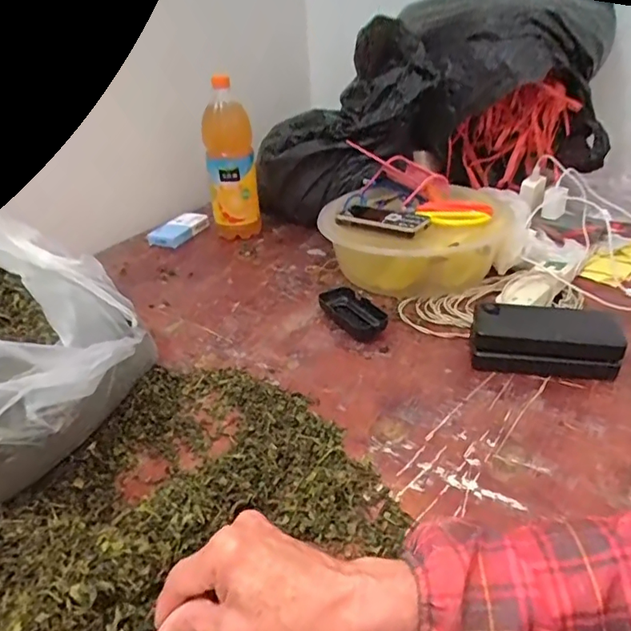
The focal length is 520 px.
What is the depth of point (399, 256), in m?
0.777
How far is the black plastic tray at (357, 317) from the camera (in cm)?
71.9
